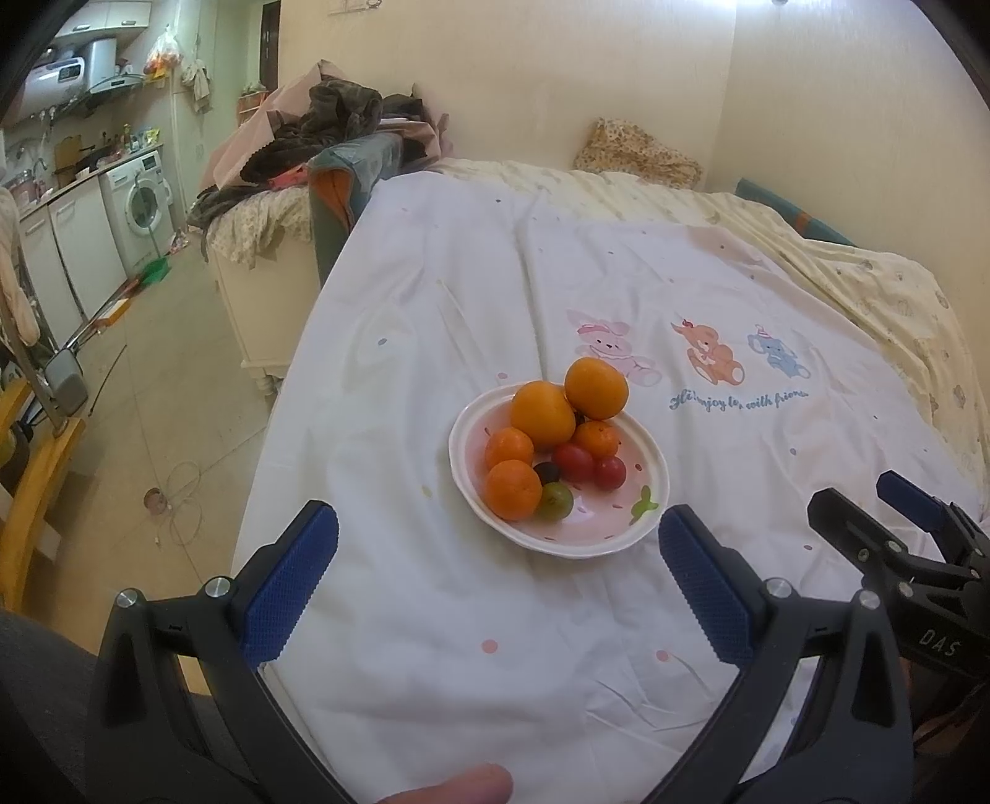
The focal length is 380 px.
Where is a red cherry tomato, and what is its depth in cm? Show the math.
Pixel: (575, 462)
Edge pixels: (563, 444), (586, 481)
Apparent size = sqrt((586 - 563)**2 + (481 - 444)**2) = 44 px
Actual size ~ 3.9 cm
Depth = focal length * actual size / apparent size = 380 * 3.9 / 44 = 33.7 cm
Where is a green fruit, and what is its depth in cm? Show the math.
Pixel: (555, 506)
Edge pixels: (551, 521), (562, 483)
Apparent size = sqrt((562 - 551)**2 + (521 - 483)**2) = 40 px
Actual size ~ 3.1 cm
Depth = focal length * actual size / apparent size = 380 * 3.1 / 40 = 29.4 cm
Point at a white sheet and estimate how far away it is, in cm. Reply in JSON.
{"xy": [441, 649], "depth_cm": 19.9}
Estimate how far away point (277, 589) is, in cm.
6.8
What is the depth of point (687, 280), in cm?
64.8
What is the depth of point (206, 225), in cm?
55.5
